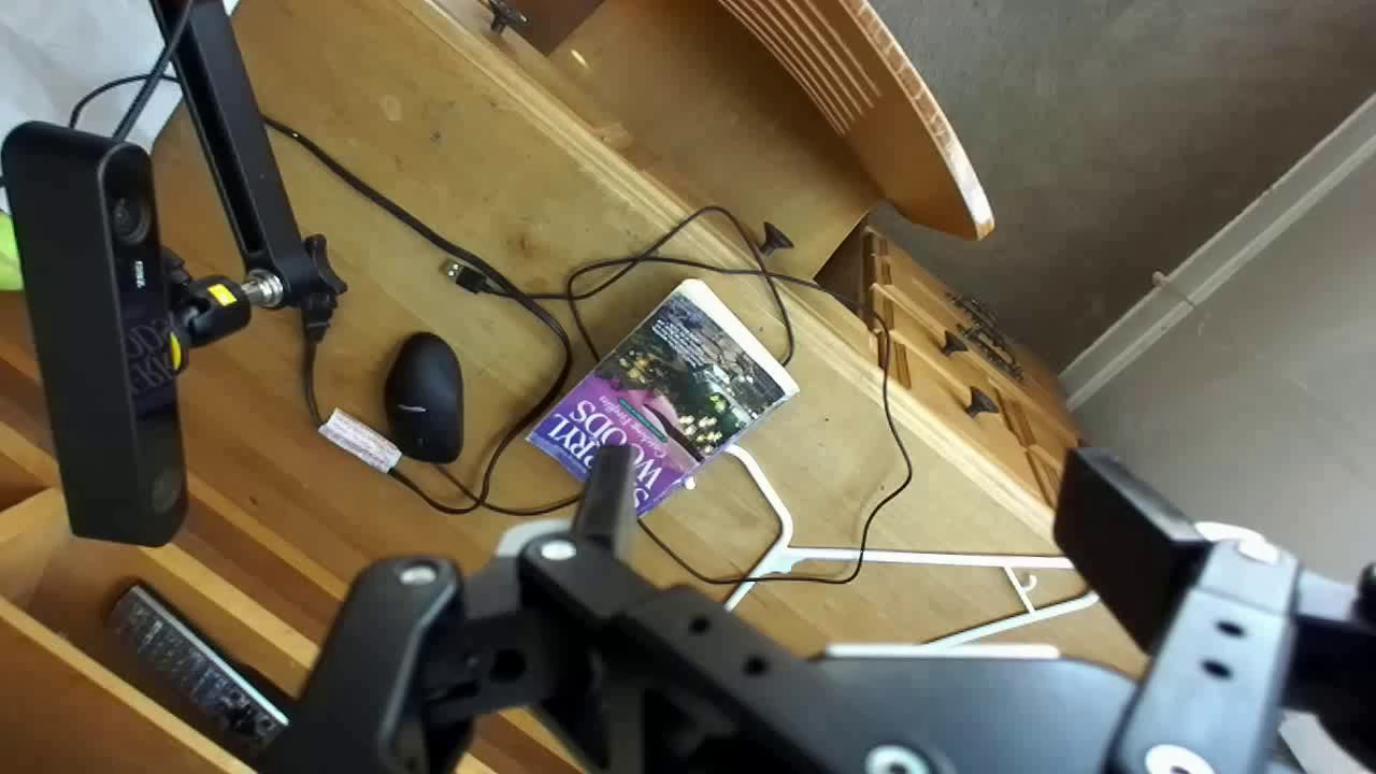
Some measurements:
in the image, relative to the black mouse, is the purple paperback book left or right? Right.
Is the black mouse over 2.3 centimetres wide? Yes.
